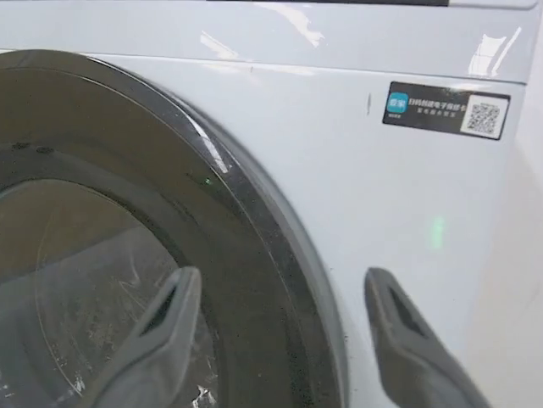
> Judging from the image, how far is the door from the black label? A rough figure will do. Don't use digits.
Three hundred ninety-four millimetres
> Whats the length of the black label
A rough figure will do. Don't use digits.
Sixty-five millimetres
> Between the black label and the door, which is at greater depth?
The door
> More than 10 millimetres wide: is that true of the black label?
Yes
